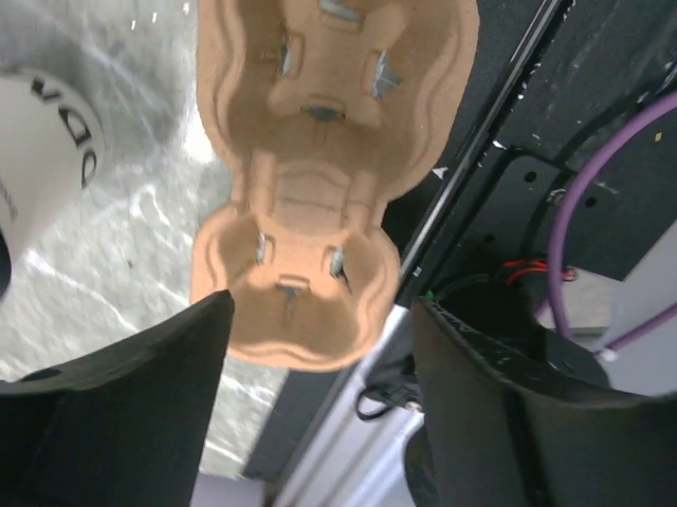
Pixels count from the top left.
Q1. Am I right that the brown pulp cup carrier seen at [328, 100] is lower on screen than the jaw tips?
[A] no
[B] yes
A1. [A] no

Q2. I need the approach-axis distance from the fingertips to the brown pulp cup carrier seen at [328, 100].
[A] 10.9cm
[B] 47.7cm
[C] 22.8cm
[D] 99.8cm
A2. [A] 10.9cm

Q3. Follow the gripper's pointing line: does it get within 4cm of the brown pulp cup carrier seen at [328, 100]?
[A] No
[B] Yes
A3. [B] Yes

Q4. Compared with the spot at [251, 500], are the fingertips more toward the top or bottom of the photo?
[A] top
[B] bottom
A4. [A] top

